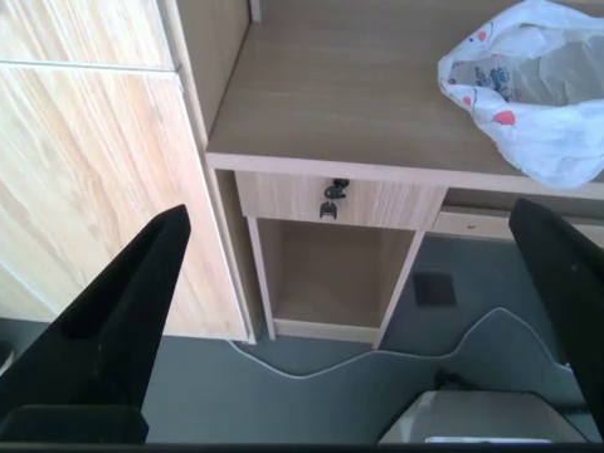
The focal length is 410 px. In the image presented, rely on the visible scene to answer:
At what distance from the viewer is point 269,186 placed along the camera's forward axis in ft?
1.93

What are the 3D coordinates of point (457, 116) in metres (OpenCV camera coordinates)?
(0.220, -0.155, 0.585)

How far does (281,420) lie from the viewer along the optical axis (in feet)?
3.20

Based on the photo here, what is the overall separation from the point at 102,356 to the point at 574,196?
0.60 m

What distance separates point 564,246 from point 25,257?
34.61 inches

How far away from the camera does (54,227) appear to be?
685 mm

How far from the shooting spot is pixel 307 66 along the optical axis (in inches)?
25.68

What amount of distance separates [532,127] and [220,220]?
17.45 inches

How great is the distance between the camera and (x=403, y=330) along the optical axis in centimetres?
111.9

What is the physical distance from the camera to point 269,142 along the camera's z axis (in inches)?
21.46

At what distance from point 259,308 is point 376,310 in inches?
11.34

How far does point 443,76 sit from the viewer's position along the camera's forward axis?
21.60 inches

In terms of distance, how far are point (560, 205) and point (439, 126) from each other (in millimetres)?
219

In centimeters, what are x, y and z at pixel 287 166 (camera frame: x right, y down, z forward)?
(-1.9, -7.6, 53.6)

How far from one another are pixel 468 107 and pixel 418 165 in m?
0.10

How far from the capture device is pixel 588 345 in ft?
0.31

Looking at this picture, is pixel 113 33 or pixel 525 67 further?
pixel 525 67

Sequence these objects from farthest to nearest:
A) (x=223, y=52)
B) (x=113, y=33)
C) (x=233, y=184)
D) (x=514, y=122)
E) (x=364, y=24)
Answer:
(x=364, y=24)
(x=233, y=184)
(x=223, y=52)
(x=514, y=122)
(x=113, y=33)

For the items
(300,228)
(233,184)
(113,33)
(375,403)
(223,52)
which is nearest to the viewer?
(113,33)

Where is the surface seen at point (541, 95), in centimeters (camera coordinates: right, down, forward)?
(35.8, -19.6, 61.5)

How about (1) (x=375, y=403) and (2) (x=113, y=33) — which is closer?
(2) (x=113, y=33)

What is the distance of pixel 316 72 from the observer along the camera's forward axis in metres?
0.64

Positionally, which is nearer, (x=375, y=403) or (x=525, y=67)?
(x=525, y=67)
